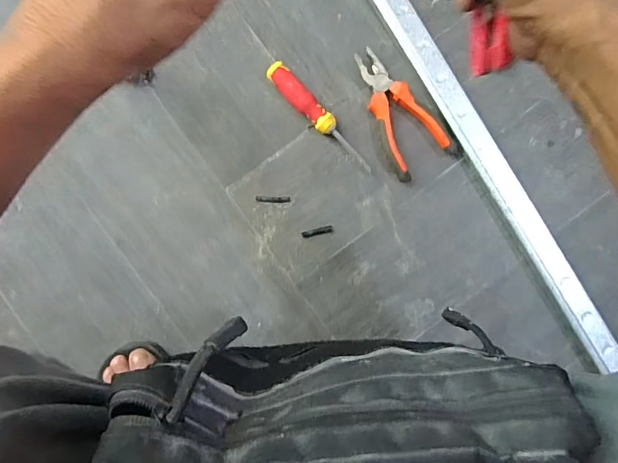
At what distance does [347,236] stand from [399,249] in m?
0.07

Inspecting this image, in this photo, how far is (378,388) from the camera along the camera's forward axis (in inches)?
8.88

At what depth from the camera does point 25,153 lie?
0.680 feet

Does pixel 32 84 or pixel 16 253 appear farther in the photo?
pixel 16 253

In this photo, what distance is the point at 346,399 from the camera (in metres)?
0.22

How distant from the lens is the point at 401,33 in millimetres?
602

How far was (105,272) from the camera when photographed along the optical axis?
59.6 centimetres

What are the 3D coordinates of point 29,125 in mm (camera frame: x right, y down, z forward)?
(-117, -44, 194)

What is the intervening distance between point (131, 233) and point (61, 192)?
10.0cm

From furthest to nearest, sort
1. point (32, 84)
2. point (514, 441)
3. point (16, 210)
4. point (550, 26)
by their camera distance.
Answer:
point (16, 210)
point (550, 26)
point (514, 441)
point (32, 84)

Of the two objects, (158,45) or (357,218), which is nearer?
(158,45)

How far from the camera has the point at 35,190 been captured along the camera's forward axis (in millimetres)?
580

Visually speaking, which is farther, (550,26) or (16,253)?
(16,253)

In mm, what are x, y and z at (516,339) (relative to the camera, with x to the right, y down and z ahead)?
(275, 143, 618)

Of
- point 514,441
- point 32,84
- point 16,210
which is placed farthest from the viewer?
point 16,210

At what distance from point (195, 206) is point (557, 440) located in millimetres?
486

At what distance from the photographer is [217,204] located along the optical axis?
602 millimetres

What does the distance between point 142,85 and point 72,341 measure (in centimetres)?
33.6

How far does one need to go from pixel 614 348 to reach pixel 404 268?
0.937ft

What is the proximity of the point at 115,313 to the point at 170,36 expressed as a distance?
47.9 cm

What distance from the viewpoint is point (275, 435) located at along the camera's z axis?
0.639 feet

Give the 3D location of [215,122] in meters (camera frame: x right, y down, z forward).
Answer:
(-0.121, -0.141, 0.602)

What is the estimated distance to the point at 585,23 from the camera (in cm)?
22.1
